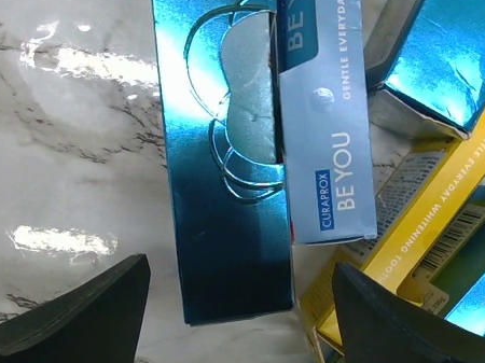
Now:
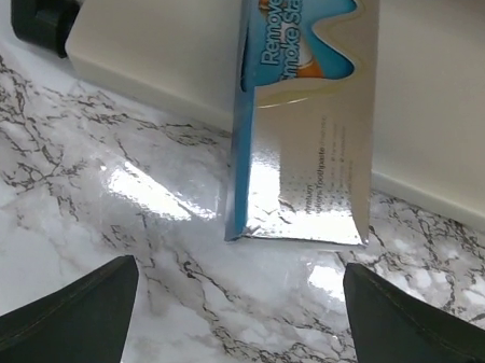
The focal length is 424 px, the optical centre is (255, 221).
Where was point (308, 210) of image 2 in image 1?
out of view
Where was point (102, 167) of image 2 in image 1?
out of view
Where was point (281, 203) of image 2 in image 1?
out of view
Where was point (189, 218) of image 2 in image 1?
out of view
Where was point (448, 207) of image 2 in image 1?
out of view
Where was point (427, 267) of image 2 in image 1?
out of view
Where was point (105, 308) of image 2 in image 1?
on the gripper
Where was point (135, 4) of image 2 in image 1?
out of view
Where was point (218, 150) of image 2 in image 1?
out of view
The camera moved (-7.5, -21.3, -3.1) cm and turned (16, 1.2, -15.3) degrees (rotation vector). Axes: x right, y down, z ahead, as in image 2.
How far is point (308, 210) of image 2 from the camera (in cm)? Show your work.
Match in image 1: out of view, so can't triangulate
Depth by eye ≈ 14.8 cm
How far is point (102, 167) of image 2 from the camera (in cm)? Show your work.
Match in image 1: out of view, so can't triangulate
Depth by eye ≈ 20.8 cm
